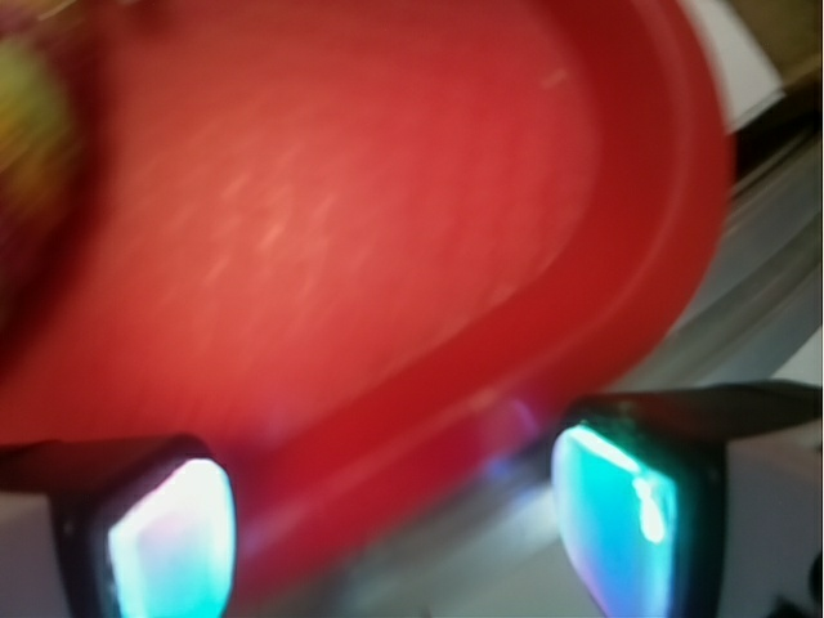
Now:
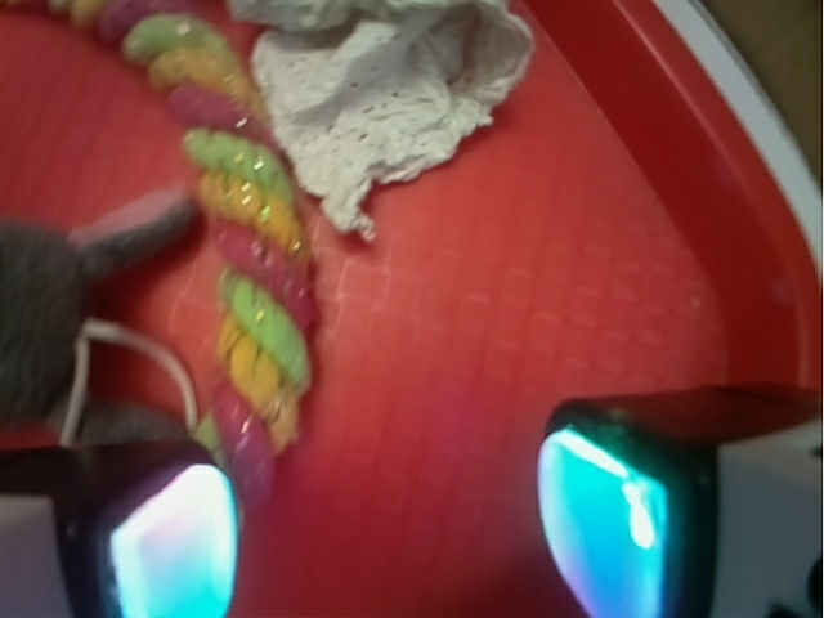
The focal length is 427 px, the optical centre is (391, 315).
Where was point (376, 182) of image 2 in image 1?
out of view
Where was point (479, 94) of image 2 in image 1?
out of view
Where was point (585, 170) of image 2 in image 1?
out of view
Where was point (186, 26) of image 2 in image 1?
out of view
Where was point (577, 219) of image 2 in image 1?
out of view
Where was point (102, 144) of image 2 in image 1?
out of view
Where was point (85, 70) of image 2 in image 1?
out of view
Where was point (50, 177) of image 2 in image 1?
out of view
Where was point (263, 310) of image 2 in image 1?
moved
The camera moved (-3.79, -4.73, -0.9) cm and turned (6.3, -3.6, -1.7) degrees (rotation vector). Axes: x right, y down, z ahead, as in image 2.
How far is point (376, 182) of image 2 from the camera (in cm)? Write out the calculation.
Match in image 1: out of view, so can't triangulate
Depth ≈ 9.4 cm
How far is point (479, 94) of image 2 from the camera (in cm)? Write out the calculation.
Match in image 1: out of view, so can't triangulate
Depth ≈ 9.0 cm
